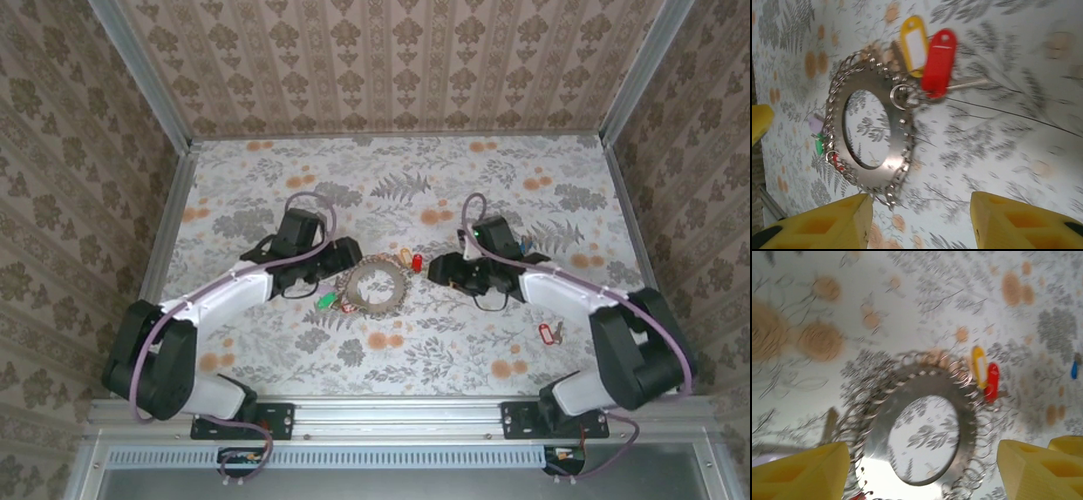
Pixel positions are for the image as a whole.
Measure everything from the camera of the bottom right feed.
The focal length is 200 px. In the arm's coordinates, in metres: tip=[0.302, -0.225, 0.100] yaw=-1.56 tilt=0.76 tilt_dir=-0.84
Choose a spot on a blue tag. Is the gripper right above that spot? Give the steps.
Blue tag: pixel (1074, 369)
Spot straight below the gripper: (862, 421)
Offset right in the image ≈ 0.420 m
Offset up in the image ≈ 0.048 m
Image right, in the arm's axes = (cos(yaw), sin(yaw)) = (cos(-1.56), sin(-1.56)) = (0.011, -1.000)
Image up, in the arm's axes = (-sin(yaw), cos(yaw)) = (1.000, 0.011)
Move = offset right × image right + offset up × image up = 0.420 × (0.011, -1.000) + 0.048 × (1.000, 0.011) = (0.053, -0.419) m
Target = tip + move = (0.302, -0.225) + (0.053, -0.419) = (0.355, -0.644) m
Length of the move = √(0.053² + (-0.419)²) = 0.422 m
Lined up (within 0.02 m)? 0.422 ≥ 0.02, so no
